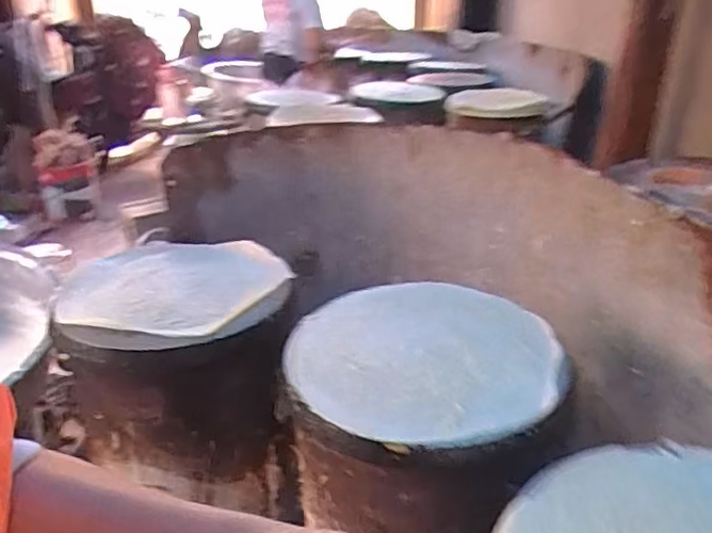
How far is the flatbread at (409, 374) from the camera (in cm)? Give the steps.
Edge pixels: (283, 367), (569, 367)
Physical span ≈ 38.6 cm
Apparent span = 569 − 283 = 286 px
Focal length ≈ 630 px
Distance = focal length × physical span / apparent span = 630 × 38.6 / 286 = 85.0 cm
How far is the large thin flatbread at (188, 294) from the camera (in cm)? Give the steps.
Edge pixels: (56, 296), (290, 291)
Physical span ≈ 39.1 cm
Apparent span = √((290 − 56)² + (296 − 291)²) = 234 px
Distance = focal length × physical span / apparent span = 630 × 39.1 / 234 = 105.3 cm
